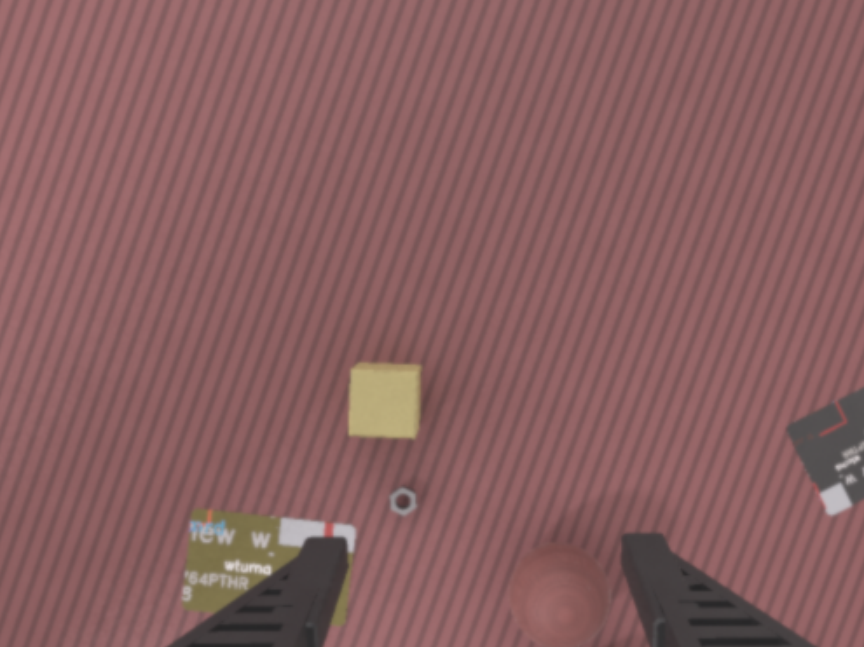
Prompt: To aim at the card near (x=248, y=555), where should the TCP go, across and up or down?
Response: Left 4.8 inches, down 5.0 inches.

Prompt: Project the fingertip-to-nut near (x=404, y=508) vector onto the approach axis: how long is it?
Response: About 9.6 inches.

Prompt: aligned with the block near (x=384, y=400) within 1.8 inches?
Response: No.

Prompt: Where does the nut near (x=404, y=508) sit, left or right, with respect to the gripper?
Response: Left.

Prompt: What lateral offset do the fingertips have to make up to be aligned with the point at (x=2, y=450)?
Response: Left 9.8 inches.

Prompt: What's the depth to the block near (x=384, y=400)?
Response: About 15.3 inches.

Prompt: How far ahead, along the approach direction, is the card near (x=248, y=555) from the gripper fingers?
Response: About 9.5 inches.

